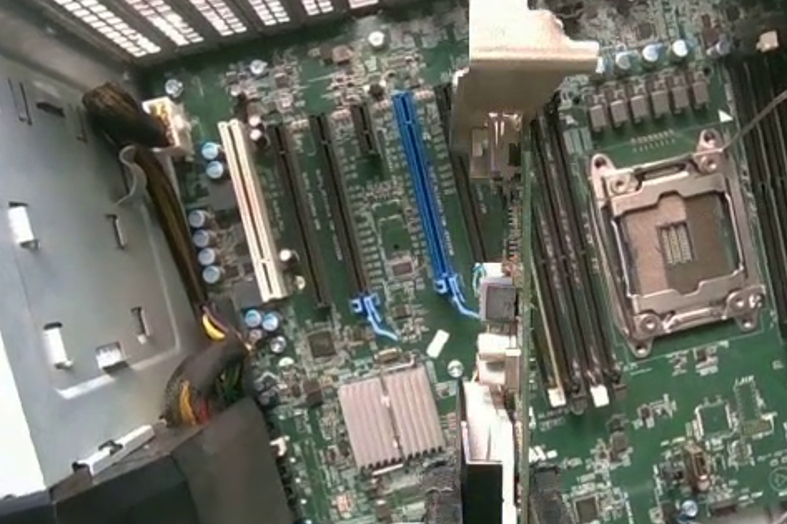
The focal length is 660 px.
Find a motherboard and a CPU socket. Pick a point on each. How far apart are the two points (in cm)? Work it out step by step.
Motherboard: at (683, 248), depth ≈ 32.4 cm
CPU socket: at (673, 215), depth ≈ 32.3 cm
Offset in the image plane ≈ 1.7 cm
Depth offset = 32.4 − 32.3 = 0.1 cm
Straight-line distance = √(offset in the image plane² + depth offset²) = √(1.7² + 0.1²) = 1.7 cm
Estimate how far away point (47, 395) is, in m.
0.191
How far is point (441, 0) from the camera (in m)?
0.315
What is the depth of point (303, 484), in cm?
32.7
